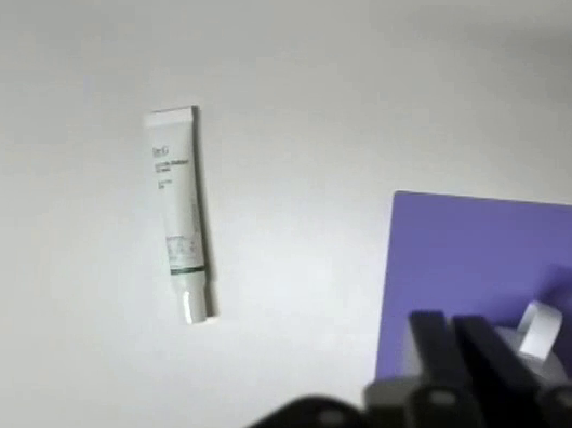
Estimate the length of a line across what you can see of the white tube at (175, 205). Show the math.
Physical size ≈ 13.9 cm
Edges: (169, 110), (184, 317)
Size in pixels = sqrt((184 - 169)^2 + (317 - 110)^2) = 208 px
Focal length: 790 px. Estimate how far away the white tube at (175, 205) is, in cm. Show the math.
Depth = focal length * physical size / size in pixels = 790 * 13.9 / 208 = 52.8 cm
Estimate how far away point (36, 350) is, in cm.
58.5
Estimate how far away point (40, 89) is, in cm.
55.2
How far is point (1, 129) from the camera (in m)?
0.565
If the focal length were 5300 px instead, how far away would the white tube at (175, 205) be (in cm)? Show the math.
Depth = focal length * physical size / size in pixels = 5300 * 13.9 / 208 = 354.2 cm
